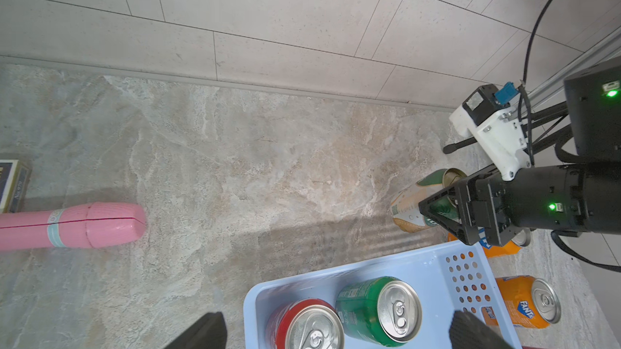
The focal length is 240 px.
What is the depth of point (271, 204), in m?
0.354
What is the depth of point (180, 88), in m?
0.374
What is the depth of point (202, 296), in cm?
28.4
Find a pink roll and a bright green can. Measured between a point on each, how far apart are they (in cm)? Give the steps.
Pink roll: at (98, 224), depth ≈ 24.1 cm
Bright green can: at (379, 309), depth ≈ 24.0 cm
Offset in the image plane ≈ 29.0 cm
Depth offset = 24.1 - 24.0 = 0.1 cm
Straight-line distance = √(offset in the image plane² + depth offset²) = √(29.0² + 0.1²) = 29.0 cm
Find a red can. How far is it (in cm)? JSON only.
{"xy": [304, 326], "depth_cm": 21.1}
